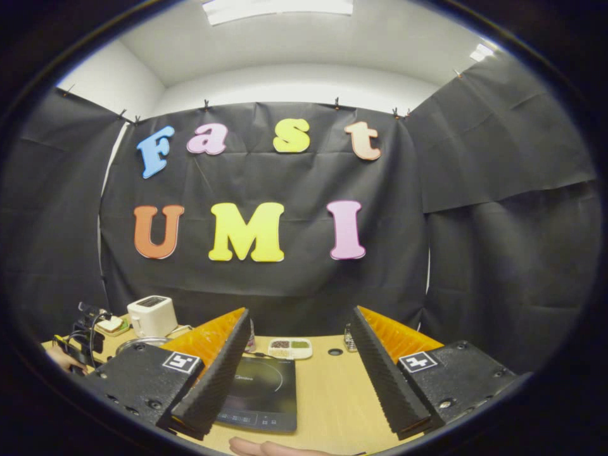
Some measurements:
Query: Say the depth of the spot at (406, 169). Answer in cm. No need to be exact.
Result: 97 centimetres
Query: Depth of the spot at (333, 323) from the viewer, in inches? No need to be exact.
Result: 34 inches
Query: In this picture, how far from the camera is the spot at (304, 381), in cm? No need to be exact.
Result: 42 centimetres
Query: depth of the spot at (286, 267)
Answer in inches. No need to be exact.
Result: 35 inches
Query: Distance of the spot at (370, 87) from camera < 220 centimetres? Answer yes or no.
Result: Yes
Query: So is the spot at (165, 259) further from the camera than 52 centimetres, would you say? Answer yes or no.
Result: Yes
